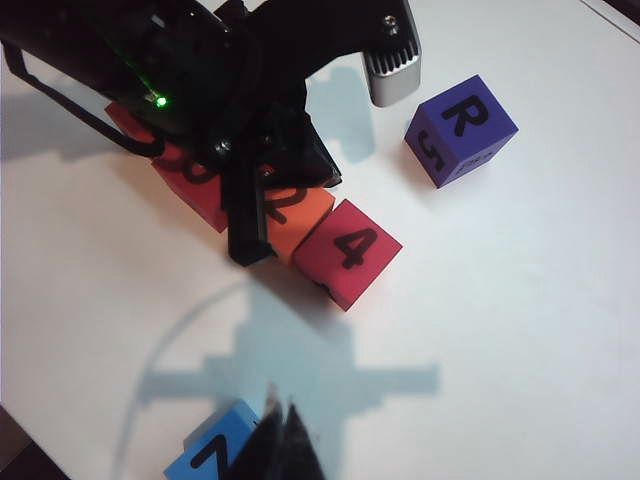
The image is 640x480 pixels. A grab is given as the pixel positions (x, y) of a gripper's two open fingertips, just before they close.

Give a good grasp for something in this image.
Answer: [[432, 91], [481, 185]]

